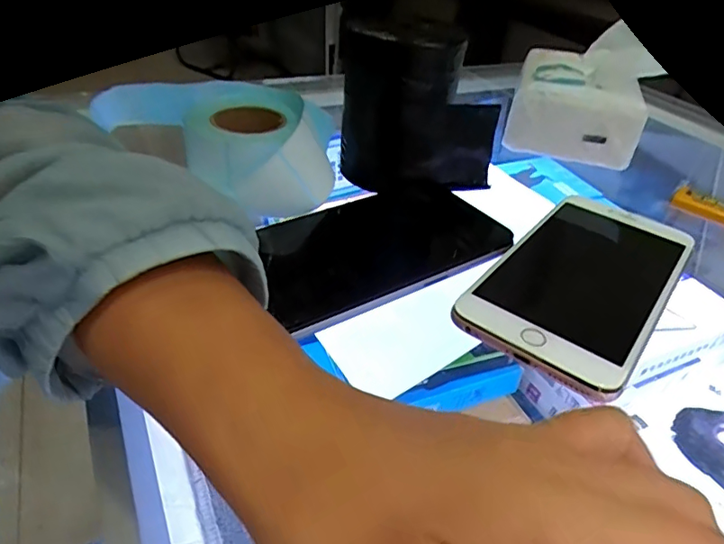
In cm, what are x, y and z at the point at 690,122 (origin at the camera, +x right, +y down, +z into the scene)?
(30.5, -13.8, 49.3)

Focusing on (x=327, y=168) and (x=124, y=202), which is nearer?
(x=124, y=202)

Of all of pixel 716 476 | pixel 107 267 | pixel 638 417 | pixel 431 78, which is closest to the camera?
pixel 107 267

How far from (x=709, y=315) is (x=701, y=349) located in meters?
0.033

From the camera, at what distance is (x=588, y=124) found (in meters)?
0.380

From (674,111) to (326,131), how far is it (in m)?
0.351

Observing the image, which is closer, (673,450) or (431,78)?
(431,78)

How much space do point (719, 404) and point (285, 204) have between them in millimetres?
448

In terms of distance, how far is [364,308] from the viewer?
23.8cm

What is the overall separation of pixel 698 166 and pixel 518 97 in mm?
489

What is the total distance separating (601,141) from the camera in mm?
384

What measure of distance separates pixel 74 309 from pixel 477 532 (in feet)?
0.392

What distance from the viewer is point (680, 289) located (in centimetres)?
50.8

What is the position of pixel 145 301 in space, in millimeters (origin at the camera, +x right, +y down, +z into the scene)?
(-61, 8, 149)

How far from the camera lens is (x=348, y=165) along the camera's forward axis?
13.83 inches

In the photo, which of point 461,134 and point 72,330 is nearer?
point 72,330

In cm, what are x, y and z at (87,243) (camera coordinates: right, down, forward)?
(-7.5, -0.8, 14.5)

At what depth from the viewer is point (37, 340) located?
153 mm

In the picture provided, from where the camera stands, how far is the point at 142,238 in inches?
6.20

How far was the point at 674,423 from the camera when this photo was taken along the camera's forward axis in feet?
1.543

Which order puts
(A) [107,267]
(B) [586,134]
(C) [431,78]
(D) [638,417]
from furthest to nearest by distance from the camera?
(D) [638,417] > (B) [586,134] > (C) [431,78] > (A) [107,267]

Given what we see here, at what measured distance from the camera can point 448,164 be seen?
0.335 metres

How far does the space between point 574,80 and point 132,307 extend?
35.5cm
